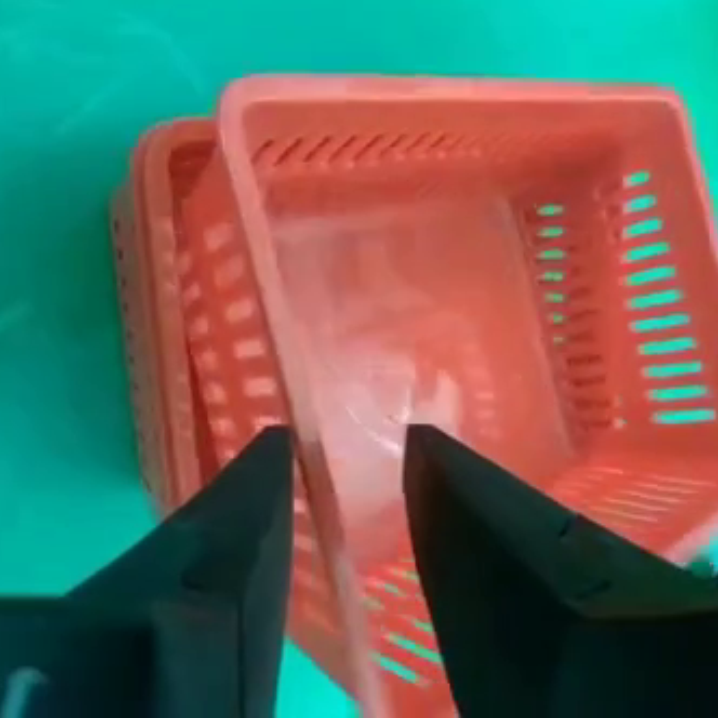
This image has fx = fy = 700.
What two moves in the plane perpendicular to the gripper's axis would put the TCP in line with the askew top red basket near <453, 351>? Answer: right 4.3 centimeters; down 2.6 centimeters
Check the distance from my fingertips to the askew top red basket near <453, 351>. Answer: 11.7 centimeters
